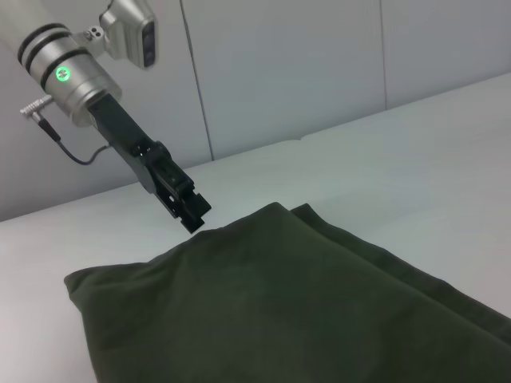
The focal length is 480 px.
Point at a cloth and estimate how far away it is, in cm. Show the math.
Location: (279, 297)
Opposite edges: (69, 293), (461, 293)
Size in pixels = 461 - 69 = 392 px
True size ≈ 34.5 cm
Depth = focal length · true size / size in pixels = 480 · 34.5 / 392 = 42.2 cm
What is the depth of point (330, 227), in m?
0.49
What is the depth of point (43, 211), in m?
0.71
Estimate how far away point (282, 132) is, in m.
0.89
